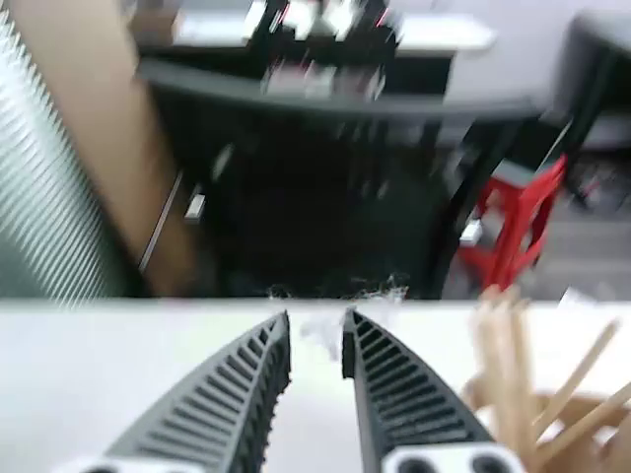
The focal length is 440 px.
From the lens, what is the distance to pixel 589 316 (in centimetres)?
47.0

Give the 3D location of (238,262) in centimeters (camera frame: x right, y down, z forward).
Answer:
(-13.3, 4.1, 75.3)

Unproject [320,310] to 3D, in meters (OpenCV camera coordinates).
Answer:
(0.005, 0.079, 0.485)

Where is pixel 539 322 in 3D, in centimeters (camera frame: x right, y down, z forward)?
(23.2, 8.8, 46.5)

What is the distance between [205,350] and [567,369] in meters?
0.349

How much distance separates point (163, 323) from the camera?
1.563 feet

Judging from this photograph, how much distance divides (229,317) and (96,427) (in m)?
0.156

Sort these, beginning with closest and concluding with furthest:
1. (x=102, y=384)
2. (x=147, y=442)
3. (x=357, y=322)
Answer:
1. (x=147, y=442)
2. (x=357, y=322)
3. (x=102, y=384)

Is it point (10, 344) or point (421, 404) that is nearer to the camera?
point (421, 404)

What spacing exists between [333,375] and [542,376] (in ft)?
0.635

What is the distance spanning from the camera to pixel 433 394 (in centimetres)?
9.2

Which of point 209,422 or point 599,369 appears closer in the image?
point 209,422

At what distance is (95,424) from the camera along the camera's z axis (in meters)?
0.390

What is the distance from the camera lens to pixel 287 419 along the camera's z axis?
390mm

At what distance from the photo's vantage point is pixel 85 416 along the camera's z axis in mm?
396

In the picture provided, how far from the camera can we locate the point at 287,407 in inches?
15.67

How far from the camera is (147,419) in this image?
0.086 metres

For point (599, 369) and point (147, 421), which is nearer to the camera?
point (147, 421)

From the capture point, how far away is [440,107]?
0.530m

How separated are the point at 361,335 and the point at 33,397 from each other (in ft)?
1.383

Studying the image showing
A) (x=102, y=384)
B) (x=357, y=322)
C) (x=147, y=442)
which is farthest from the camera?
(x=102, y=384)
